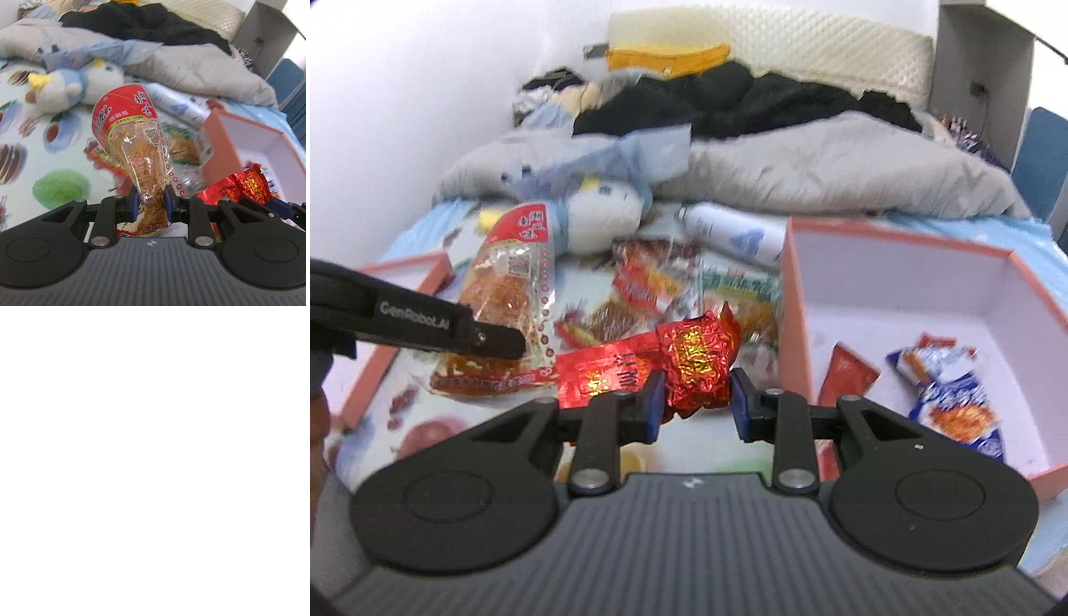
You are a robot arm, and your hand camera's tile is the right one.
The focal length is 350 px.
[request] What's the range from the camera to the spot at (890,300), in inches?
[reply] Depth: 16.0 inches.
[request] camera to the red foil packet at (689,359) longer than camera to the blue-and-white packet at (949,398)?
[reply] No.
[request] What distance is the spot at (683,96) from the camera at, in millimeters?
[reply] It's about 770 millimeters away.
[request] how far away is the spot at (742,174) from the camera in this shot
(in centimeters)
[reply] About 59.0 centimeters from the camera.
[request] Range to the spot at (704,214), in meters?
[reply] 0.514 meters or so.
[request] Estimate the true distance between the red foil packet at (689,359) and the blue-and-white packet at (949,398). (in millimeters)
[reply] 273 millimeters
